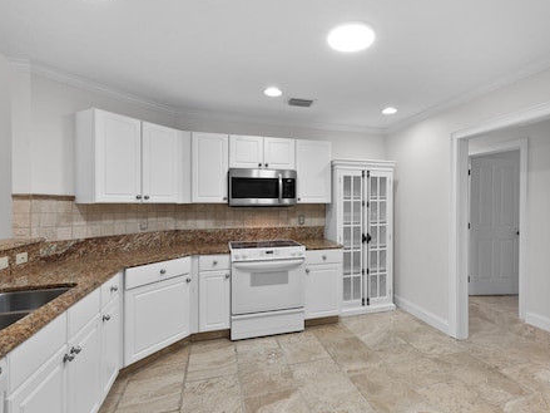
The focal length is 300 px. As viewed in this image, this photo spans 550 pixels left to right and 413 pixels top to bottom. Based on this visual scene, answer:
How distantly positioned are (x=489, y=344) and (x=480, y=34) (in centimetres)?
272

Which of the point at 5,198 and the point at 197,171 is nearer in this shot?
the point at 5,198

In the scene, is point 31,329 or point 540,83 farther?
point 540,83

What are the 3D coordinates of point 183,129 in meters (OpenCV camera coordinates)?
(-1.03, -0.89, 3.69)

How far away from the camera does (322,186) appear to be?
3.72 metres

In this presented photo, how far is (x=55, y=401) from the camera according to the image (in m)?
1.49

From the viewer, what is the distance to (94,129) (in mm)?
2663

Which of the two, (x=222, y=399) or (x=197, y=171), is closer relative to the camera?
(x=222, y=399)

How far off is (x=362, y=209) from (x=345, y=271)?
32.5 inches

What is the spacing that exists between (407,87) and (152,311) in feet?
9.79

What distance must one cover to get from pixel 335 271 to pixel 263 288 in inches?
33.9

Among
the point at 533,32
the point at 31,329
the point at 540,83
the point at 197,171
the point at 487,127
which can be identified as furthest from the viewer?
the point at 197,171

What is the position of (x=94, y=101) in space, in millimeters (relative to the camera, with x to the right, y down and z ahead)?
(-1597, -952, 2962)

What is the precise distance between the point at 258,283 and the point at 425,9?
2.62 m

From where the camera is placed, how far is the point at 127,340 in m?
2.48

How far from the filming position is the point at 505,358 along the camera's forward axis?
2.44 metres

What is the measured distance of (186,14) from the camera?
179 centimetres

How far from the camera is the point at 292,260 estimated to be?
3.18 m

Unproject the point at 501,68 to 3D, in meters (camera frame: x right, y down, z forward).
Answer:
(1.78, -1.07, 2.17)

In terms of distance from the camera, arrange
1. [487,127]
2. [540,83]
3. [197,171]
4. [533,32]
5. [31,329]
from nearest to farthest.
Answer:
[31,329] < [533,32] < [540,83] < [487,127] < [197,171]

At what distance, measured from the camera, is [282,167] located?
3.61 metres

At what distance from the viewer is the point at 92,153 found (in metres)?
2.69

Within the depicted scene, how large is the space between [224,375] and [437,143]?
10.1ft
